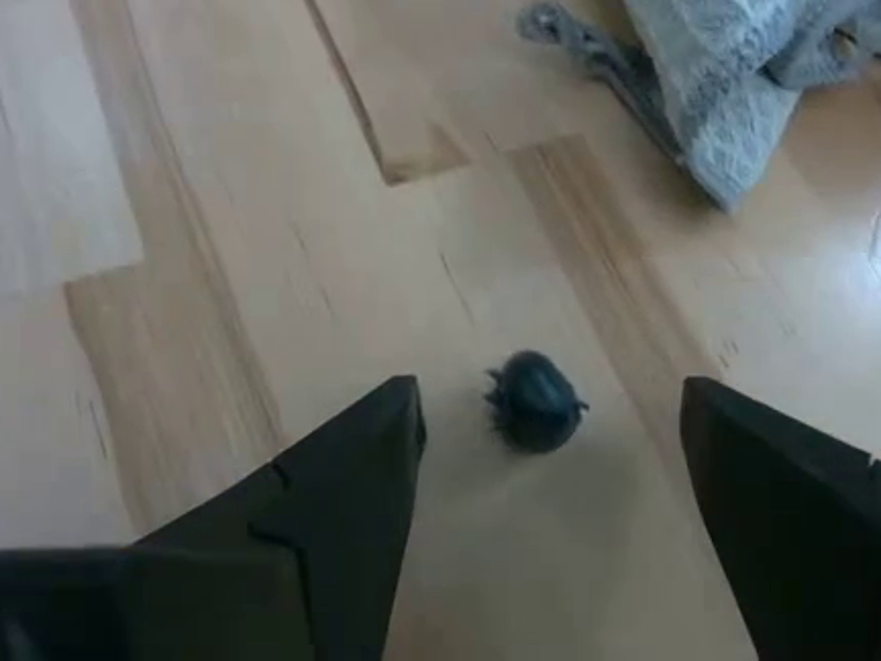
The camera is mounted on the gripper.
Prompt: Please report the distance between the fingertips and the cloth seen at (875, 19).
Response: About 5.1 inches

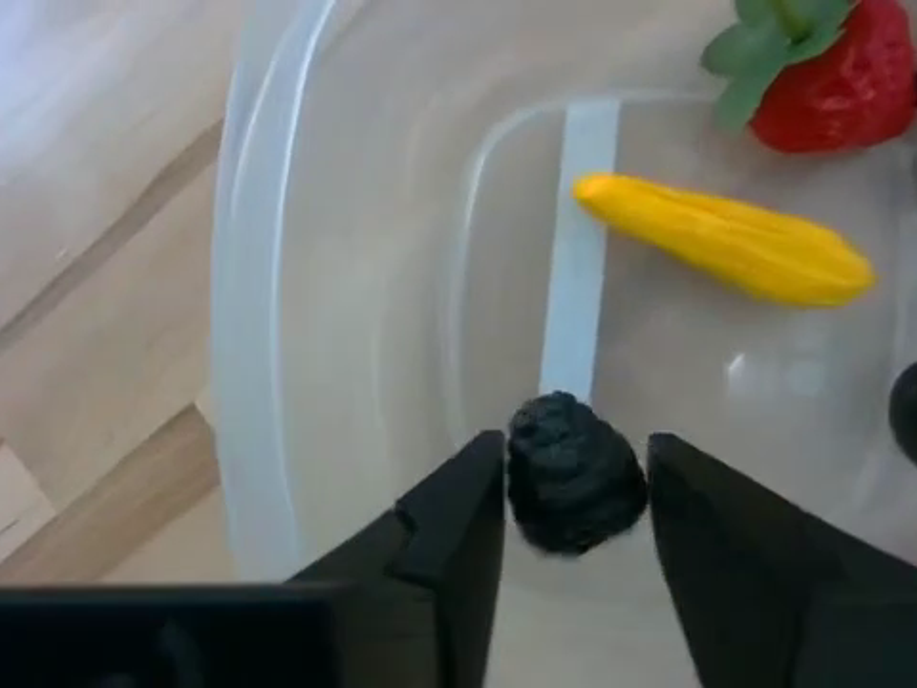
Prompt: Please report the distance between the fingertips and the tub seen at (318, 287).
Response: About 3.7 inches

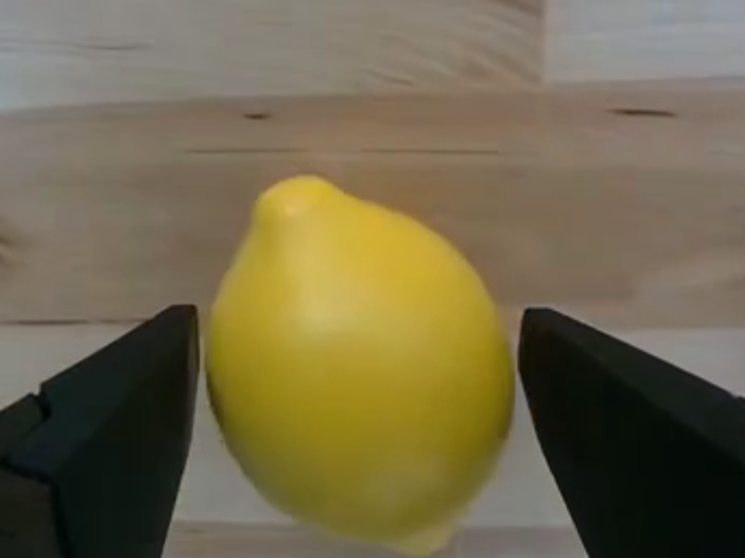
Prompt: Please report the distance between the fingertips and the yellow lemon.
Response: About 0.3 inches

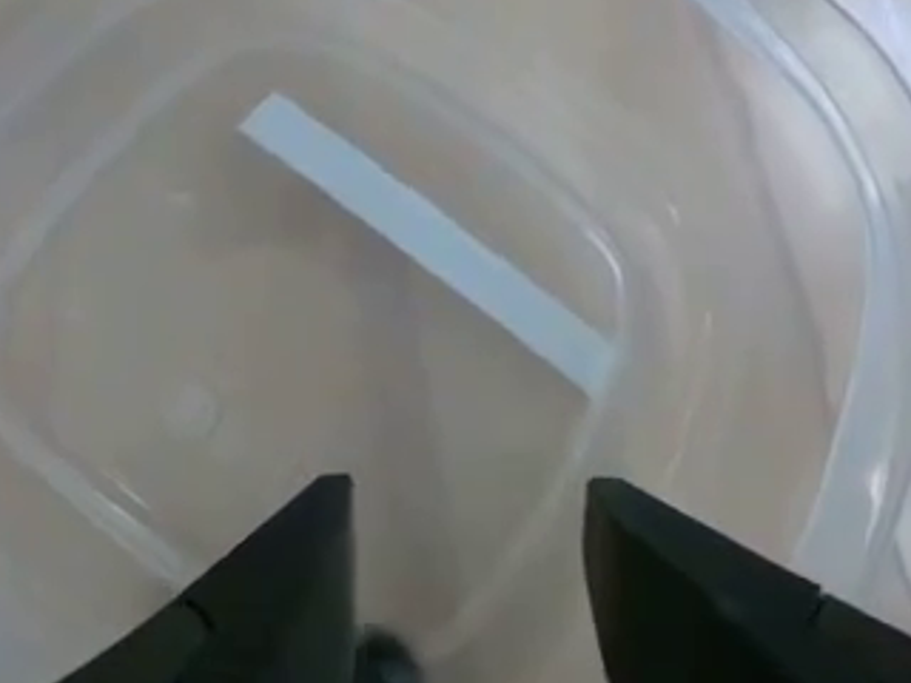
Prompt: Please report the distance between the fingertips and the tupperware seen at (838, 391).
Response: About 4.8 inches

